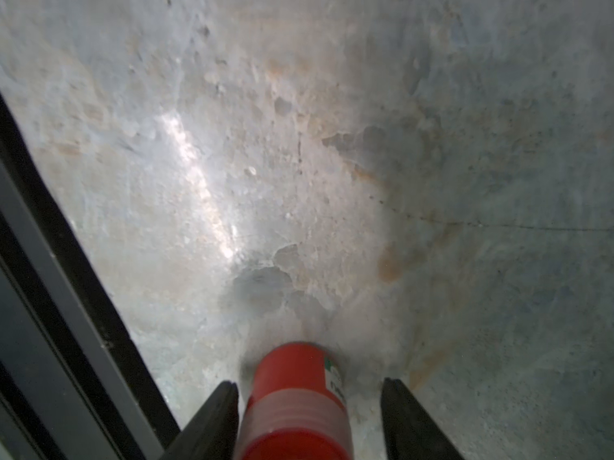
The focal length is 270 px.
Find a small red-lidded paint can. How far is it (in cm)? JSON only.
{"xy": [295, 444], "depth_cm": 7.2}
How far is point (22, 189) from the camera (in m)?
0.087
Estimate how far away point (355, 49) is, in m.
0.078
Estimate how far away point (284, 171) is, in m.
0.086
